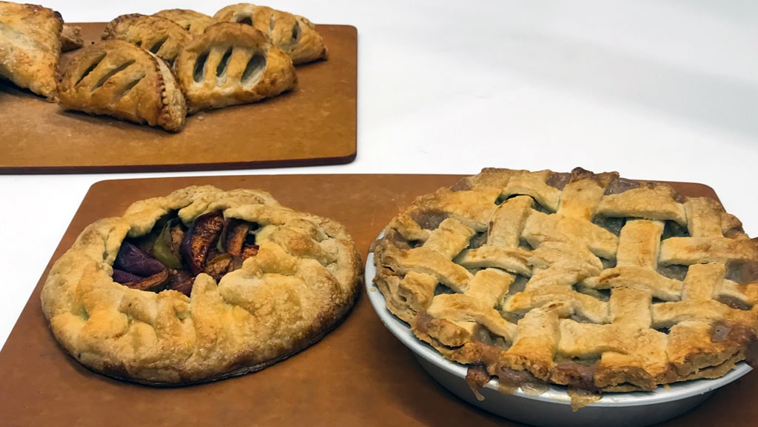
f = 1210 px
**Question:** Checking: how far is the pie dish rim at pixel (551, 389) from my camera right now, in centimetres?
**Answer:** Seen from the camera, the pie dish rim at pixel (551, 389) lies at a depth of 68.4 cm.

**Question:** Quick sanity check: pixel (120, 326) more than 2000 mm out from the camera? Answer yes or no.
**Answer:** no

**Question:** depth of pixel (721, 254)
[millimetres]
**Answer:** Along the camera's viewing axis, pixel (721, 254) is 758 mm out.

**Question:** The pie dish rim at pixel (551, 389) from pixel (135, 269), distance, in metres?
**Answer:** distance from the pie dish rim at pixel (551, 389) to pixel (135, 269) is roughly 0.315 m

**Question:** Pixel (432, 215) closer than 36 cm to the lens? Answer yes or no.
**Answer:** no

